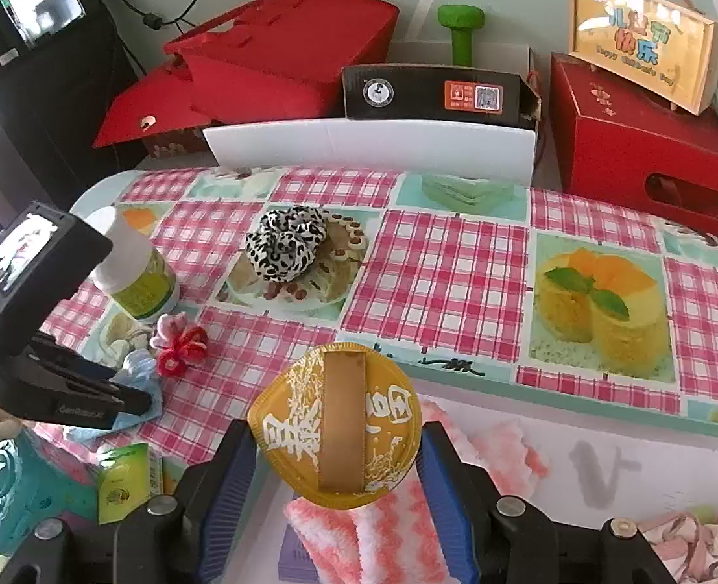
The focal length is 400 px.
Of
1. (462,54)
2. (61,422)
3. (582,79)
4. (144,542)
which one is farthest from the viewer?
(462,54)

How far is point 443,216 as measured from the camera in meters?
0.322

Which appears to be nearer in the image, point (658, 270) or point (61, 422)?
point (61, 422)

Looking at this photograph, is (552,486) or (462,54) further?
(462,54)

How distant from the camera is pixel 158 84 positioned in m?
0.566

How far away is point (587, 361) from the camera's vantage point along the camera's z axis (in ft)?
0.736

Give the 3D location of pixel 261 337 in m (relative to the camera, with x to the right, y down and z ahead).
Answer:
(-0.071, 0.032, 0.283)

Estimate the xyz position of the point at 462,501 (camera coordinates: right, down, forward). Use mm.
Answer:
(24, 46, 78)

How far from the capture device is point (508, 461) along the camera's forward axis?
0.569 ft

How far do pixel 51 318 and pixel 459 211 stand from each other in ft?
1.404

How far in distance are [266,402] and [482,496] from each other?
68mm

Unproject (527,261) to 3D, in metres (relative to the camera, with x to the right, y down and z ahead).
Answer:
(0.127, -0.025, 0.281)

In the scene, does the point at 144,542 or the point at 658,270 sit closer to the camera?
the point at 144,542

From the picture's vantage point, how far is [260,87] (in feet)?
1.328

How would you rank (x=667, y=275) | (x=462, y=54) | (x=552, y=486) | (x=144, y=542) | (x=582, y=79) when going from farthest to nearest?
(x=462, y=54)
(x=582, y=79)
(x=667, y=275)
(x=552, y=486)
(x=144, y=542)

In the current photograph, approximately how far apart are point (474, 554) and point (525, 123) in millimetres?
388

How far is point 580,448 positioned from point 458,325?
113 millimetres

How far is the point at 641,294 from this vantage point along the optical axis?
24.5 cm

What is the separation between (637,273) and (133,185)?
0.581 meters

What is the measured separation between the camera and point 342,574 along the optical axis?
0.132m

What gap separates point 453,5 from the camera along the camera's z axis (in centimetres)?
47.1

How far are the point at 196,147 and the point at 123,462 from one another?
0.605 meters

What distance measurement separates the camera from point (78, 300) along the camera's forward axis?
1.153 feet
